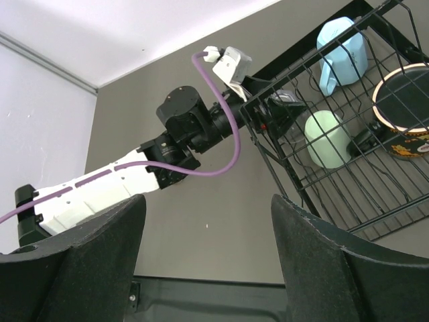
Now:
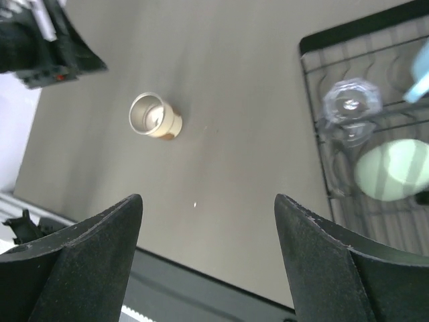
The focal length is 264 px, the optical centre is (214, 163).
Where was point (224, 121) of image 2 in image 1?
[214, 156]
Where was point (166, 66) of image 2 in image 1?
hidden
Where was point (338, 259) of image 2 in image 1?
on the gripper
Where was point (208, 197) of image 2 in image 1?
[215, 216]
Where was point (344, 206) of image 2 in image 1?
[313, 184]
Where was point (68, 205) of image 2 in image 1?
hidden
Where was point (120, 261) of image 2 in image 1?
on the gripper
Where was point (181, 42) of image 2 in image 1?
hidden
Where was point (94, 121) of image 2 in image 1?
hidden
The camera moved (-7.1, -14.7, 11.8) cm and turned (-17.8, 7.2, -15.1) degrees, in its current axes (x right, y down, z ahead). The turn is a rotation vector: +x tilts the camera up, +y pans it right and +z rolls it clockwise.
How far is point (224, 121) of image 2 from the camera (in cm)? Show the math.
In image 1: (214, 156)
Lens distortion: small
Without the rotation = (214, 156) rotated by (17.8, -7.2, 15.1) degrees = (193, 67)
Disparity in y = 67 - 121 = -54 px
Pixels from centre = 67 - 163 = -96 px
Depth = (focal length × move down - pixels from centre × move ahead) / disparity = (264 × (-14.7) - (-96) × 11.8) / (-54) = (-3880.8 - (-1132.8)) / (-54) = -2748 / (-54) = 50.9 cm
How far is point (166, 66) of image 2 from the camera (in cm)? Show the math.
In image 1: hidden, so can't triangulate
Depth by eye ≈ 58.1 cm
